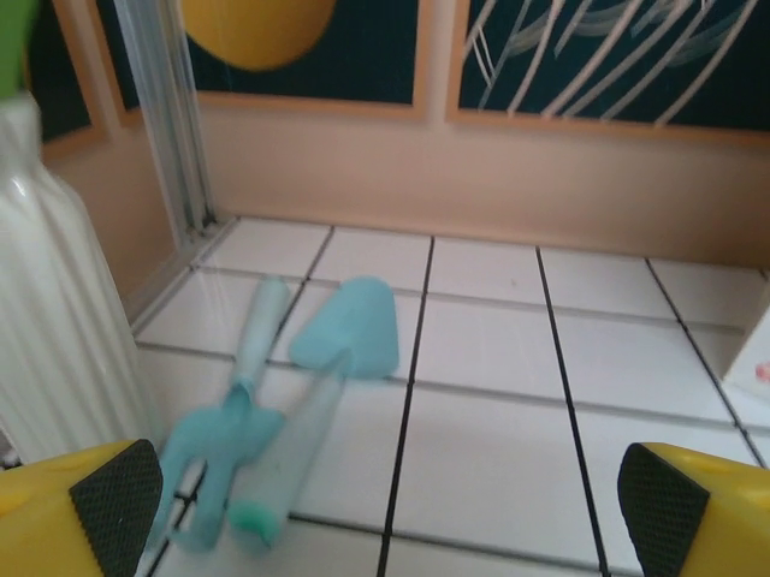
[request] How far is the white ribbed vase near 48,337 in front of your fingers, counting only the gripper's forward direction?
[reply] The white ribbed vase near 48,337: 0.077 m.
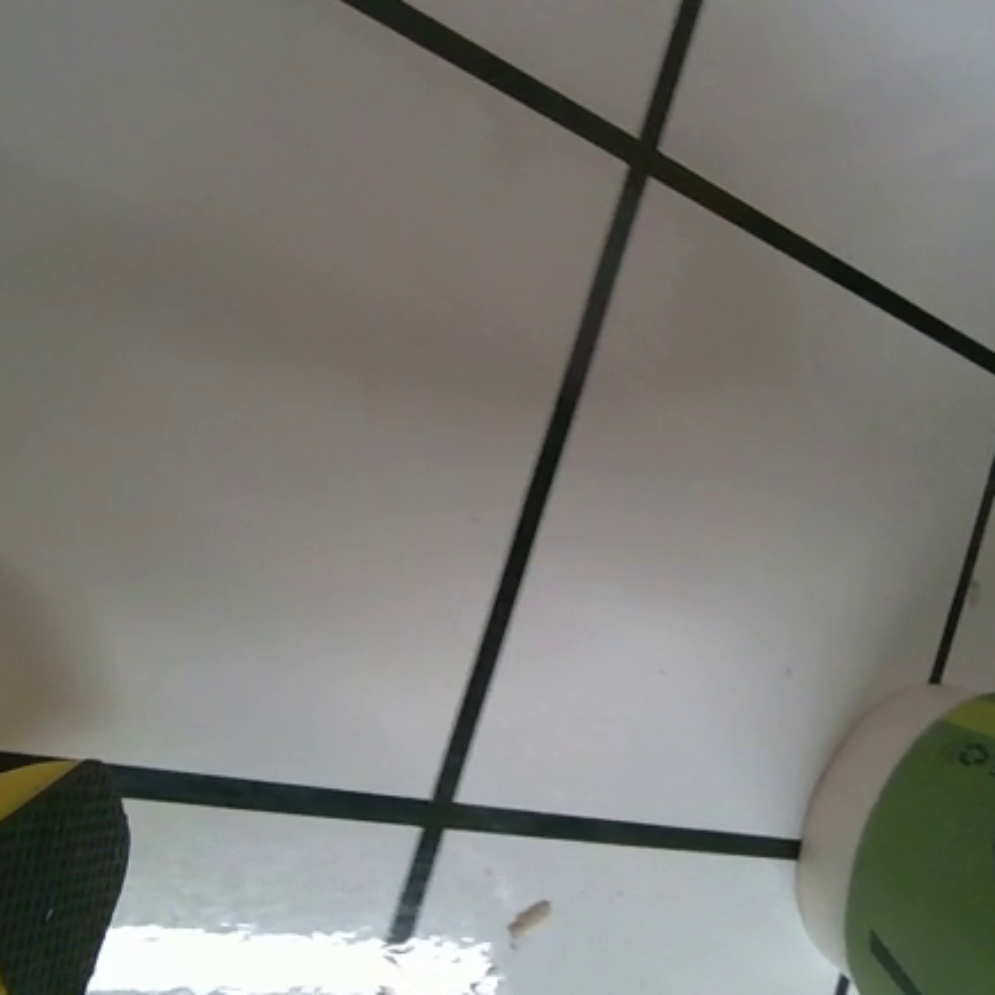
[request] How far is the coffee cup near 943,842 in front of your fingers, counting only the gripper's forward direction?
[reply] The coffee cup near 943,842: 0.035 m.
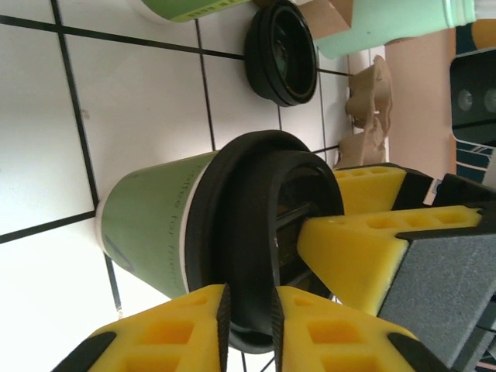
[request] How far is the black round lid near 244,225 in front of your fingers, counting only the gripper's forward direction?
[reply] The black round lid near 244,225: 0.010 m.
